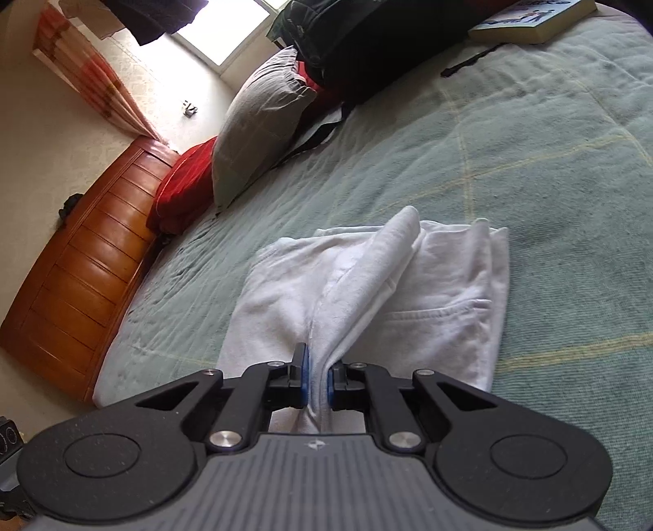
distance from camera to the spot at pixel <67, 342>?
=> 100.0 centimeters
What's the distance to the spot at pixel <290, 205> from the camera position?
=> 45.4 centimeters
What's the camera's distance to the spot at pixel <404, 331>?
=> 15.4 centimeters
please estimate depth for the spot at pixel <463, 50>
=> 36.9 centimeters
What's the camera depth reading for the spot at pixel <340, 85>?
=> 48.8 centimeters
What distance is there between the spot at pixel <463, 50> and the spot at pixel <290, 205>?
=> 41.8 centimeters
Is the spot at pixel <433, 220> more in the foreground than the spot at pixel <556, 200>?
=> no
distance the spot at pixel <556, 200> and the spot at pixel <433, 220>
=> 9.7 centimeters
